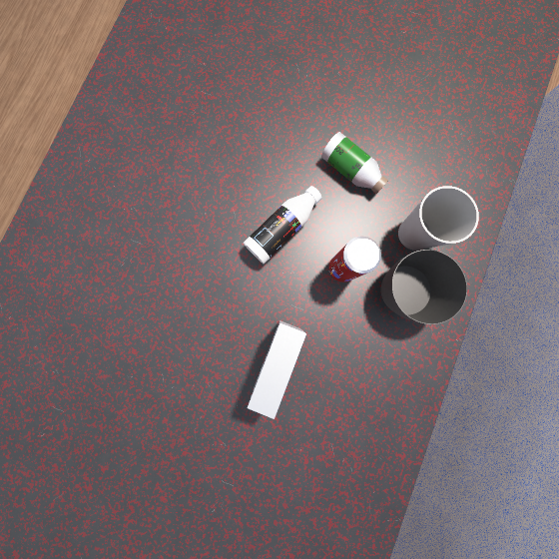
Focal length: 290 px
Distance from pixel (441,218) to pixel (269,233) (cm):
30.1
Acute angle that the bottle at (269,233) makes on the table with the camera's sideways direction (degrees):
45
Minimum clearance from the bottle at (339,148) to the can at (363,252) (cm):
12.0
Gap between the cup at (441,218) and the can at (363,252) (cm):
8.0
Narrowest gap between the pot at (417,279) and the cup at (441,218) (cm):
0.9
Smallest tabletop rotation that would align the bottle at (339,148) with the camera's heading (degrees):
49
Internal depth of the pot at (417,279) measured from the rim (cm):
8.4
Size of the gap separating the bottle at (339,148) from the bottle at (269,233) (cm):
6.1
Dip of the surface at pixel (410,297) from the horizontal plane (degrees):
0
